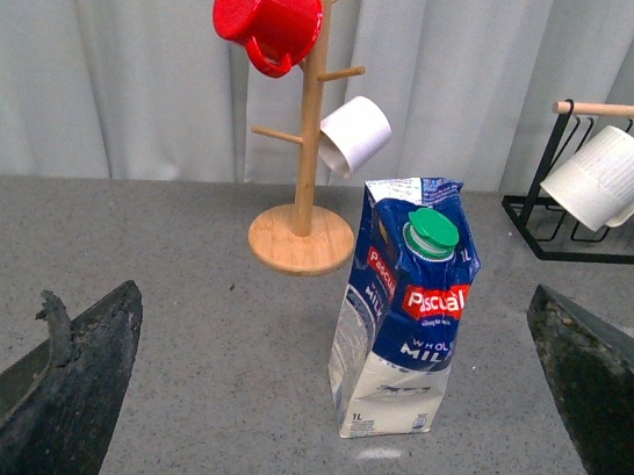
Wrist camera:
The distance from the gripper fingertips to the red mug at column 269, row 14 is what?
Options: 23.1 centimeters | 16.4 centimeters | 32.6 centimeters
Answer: 32.6 centimeters
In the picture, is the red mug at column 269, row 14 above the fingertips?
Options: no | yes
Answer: yes
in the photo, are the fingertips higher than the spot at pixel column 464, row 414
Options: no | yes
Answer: yes
